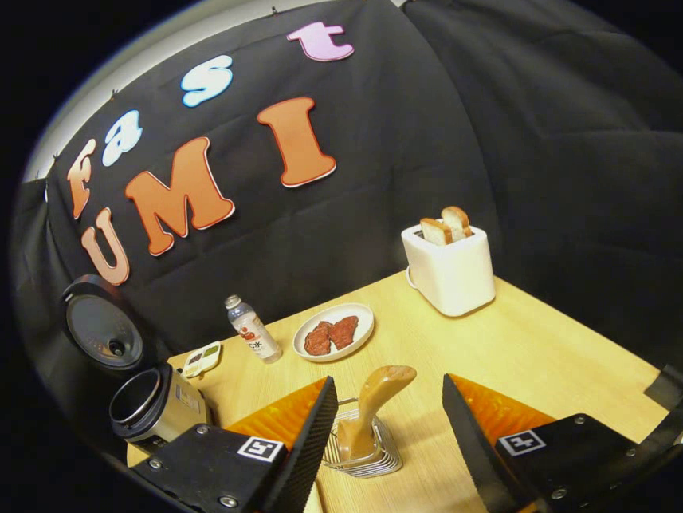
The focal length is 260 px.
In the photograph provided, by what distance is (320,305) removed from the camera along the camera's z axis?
710 mm

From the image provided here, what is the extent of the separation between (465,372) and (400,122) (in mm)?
722

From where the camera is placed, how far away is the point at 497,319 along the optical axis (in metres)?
0.365

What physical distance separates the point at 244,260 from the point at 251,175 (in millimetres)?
271

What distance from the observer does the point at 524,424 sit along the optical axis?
61 millimetres

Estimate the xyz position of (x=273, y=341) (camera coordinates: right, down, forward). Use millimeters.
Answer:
(-159, 213, 536)

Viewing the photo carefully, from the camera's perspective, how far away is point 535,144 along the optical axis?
1.639 ft

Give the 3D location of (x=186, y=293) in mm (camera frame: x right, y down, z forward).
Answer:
(-519, 127, 725)

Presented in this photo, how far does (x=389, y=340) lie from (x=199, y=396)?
1.336 ft

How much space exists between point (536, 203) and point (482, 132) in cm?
31.8

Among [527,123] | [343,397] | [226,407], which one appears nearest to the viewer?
[343,397]

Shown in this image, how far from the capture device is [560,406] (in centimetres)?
16.0

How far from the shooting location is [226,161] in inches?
24.53

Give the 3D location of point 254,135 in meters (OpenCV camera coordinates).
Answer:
(-0.256, -0.379, 0.610)

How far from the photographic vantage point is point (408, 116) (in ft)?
2.078

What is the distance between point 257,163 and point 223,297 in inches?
18.16

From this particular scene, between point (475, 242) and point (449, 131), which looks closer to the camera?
point (475, 242)

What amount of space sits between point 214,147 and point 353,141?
1.313 ft

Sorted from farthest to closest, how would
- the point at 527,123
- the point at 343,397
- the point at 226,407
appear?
the point at 527,123
the point at 226,407
the point at 343,397

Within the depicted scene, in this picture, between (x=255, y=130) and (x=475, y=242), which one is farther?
(x=255, y=130)

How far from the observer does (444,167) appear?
0.684 m

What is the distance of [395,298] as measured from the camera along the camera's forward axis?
58.2 cm

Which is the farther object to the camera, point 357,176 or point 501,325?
point 357,176
